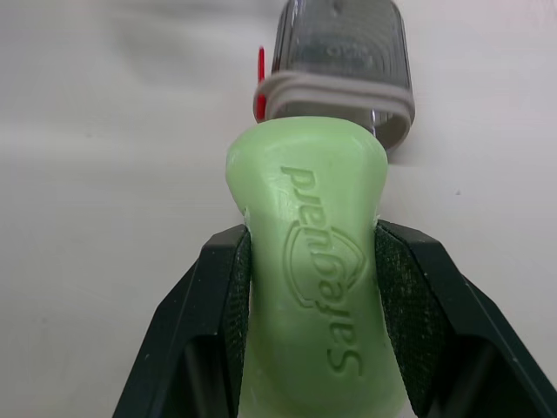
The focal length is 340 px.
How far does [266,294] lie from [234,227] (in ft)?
0.069

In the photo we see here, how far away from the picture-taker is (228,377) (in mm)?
64

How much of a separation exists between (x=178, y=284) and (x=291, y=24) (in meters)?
0.134

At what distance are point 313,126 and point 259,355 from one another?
6.6 cm

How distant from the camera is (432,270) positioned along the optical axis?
0.220 feet

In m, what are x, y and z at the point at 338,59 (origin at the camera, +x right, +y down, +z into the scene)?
(0.025, -0.064, 0.146)

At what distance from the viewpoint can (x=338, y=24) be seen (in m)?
0.157

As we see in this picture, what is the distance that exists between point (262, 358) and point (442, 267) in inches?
1.88

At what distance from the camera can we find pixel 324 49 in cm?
14.8

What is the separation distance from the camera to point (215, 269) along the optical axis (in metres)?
0.070

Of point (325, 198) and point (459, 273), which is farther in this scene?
point (325, 198)

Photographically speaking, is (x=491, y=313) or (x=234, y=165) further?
(x=234, y=165)

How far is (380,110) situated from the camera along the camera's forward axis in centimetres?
13.9

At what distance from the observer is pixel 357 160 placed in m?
0.098

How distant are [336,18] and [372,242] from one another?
0.118 meters

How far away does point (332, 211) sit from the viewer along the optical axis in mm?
92

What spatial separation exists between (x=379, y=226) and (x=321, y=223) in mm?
17

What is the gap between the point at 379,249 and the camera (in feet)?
0.294

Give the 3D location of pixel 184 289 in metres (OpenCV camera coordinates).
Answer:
(-0.019, 0.016, 0.067)

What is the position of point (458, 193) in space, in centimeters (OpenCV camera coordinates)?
(8.4, -0.7, 16.0)
